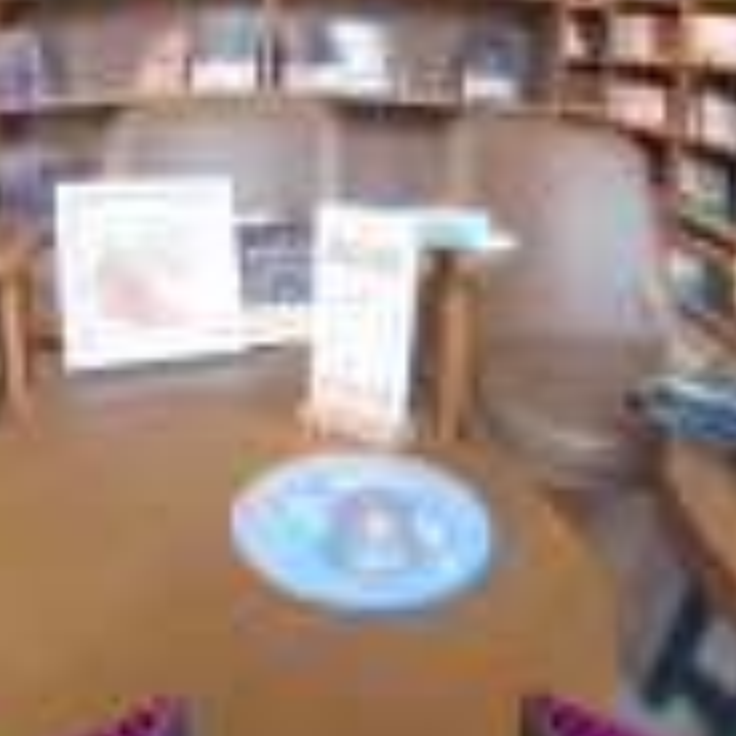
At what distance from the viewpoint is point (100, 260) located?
100.2 cm

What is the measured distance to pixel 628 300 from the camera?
1320 millimetres

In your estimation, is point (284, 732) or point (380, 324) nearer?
point (284, 732)

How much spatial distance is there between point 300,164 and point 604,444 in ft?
2.317

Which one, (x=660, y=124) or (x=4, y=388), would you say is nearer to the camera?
(x=4, y=388)

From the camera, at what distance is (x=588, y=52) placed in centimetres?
397.2

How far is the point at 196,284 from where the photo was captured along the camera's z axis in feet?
3.508

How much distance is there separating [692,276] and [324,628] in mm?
3046

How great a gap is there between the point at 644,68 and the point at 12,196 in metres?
3.118

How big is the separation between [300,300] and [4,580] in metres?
0.767

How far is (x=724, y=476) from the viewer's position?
64.5cm

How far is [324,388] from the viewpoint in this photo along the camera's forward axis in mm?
694

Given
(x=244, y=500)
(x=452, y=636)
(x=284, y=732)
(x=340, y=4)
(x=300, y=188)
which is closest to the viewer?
(x=284, y=732)

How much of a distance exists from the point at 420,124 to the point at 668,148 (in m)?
1.784

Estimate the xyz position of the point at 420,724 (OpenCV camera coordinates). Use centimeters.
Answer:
(3.0, 20.2, 36.3)

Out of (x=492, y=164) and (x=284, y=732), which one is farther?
(x=492, y=164)

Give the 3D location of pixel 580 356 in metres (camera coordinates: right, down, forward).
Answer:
(0.373, -0.026, 1.197)

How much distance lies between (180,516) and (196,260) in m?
0.623

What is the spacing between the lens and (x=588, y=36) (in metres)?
3.940

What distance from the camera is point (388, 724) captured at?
362 millimetres

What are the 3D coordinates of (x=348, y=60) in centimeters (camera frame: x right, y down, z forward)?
(-5.6, -90.7, 191.7)

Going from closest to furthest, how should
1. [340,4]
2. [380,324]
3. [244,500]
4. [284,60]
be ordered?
[244,500]
[380,324]
[284,60]
[340,4]

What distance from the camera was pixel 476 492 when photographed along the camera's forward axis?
59.4cm
